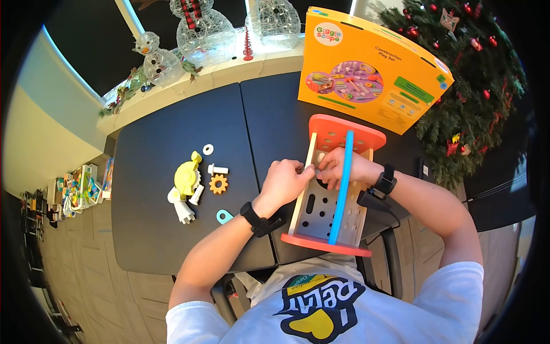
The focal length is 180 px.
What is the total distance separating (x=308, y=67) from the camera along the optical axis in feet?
1.319

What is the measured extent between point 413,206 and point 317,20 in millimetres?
414

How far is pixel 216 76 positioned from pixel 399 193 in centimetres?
137.8

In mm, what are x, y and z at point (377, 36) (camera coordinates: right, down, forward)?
(223, -278, 241)

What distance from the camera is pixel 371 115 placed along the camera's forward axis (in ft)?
1.582

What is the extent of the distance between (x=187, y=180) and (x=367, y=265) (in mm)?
744

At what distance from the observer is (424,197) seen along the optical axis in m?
0.222

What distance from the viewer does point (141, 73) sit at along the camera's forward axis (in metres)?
1.025

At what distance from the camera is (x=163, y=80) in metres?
1.121

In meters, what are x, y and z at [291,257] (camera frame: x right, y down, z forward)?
(0.047, 0.220, 0.392)

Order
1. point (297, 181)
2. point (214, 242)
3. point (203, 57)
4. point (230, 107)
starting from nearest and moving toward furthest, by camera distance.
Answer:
point (214, 242), point (297, 181), point (230, 107), point (203, 57)

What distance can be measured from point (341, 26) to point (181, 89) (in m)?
1.309

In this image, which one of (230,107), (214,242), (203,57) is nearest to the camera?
(214,242)

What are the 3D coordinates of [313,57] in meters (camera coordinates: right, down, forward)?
(0.102, -0.273, 0.366)

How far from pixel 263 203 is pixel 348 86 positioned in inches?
15.11

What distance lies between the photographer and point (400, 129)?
0.482m

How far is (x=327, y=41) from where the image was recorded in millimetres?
309

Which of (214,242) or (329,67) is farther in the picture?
(329,67)

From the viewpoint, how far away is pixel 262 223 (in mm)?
309

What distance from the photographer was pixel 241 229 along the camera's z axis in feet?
0.985

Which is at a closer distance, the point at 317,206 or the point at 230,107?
the point at 317,206

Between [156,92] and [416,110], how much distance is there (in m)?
1.662

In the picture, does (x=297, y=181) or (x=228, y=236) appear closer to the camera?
(x=228, y=236)
